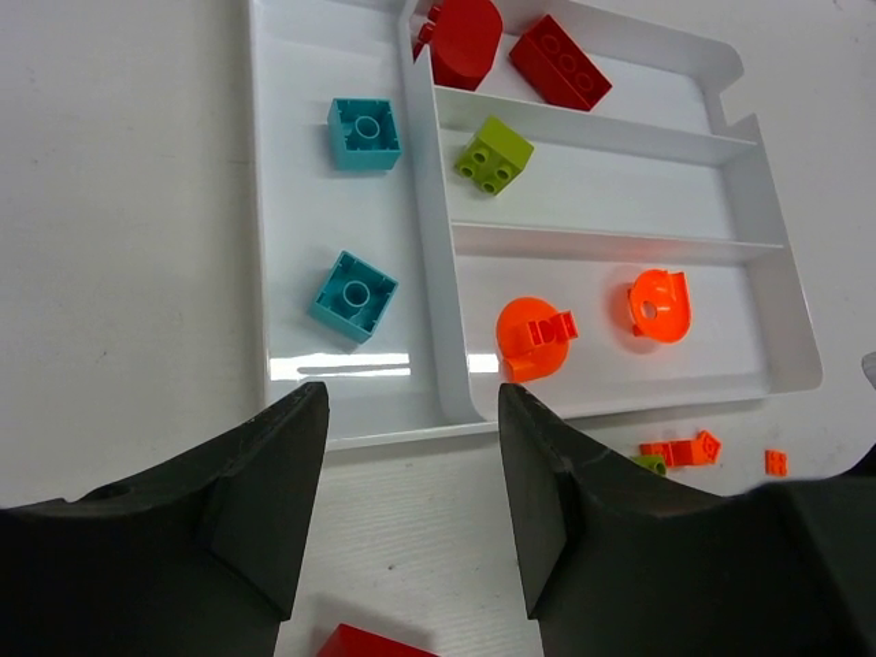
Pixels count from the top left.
Query: If some code reports x(the lime green brick @ x=497, y=153) > x(the translucent orange round lego @ x=659, y=293) for this photo, which way across the image, left or right, does its x-axis run?
A. right B. left
Result: B.
Query: Suppose a bug flipped the camera feed horizontally. Would the translucent orange round lego @ x=659, y=293 then show up to the right or left of the lime green brick @ x=497, y=153?
A. left B. right
Result: A.
Query: Pushing it toward the image centre, which direction does the white tray @ x=659, y=185 go: left or right?
A. right B. left
Result: B.
